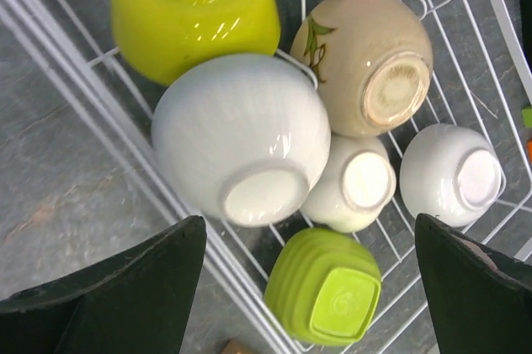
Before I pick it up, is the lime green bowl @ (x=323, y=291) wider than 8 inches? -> no
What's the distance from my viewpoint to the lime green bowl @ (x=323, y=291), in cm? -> about 28.7 centimetres
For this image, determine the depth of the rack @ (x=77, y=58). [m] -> about 0.268 metres
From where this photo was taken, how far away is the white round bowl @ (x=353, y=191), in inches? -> about 11.8 inches
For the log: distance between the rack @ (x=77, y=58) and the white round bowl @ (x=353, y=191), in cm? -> about 23.3 centimetres
